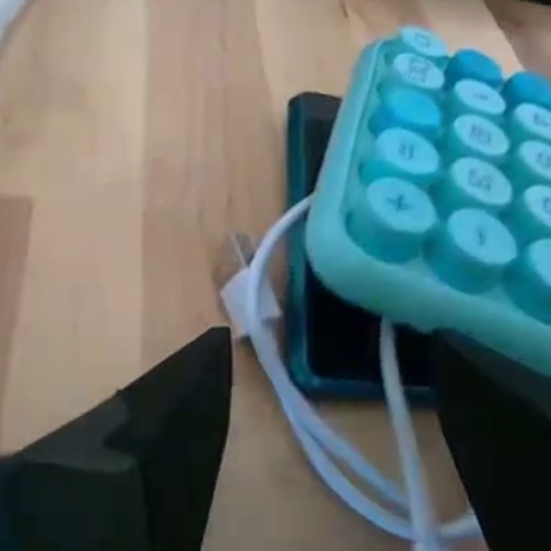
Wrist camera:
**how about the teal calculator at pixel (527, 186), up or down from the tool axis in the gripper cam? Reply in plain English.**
To line up on the teal calculator at pixel (527, 186), the camera view shows the gripper should go up.

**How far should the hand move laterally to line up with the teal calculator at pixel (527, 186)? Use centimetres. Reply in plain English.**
Laterally, the teal calculator at pixel (527, 186) lies away from the gripper tips by 5.4 centimetres right.

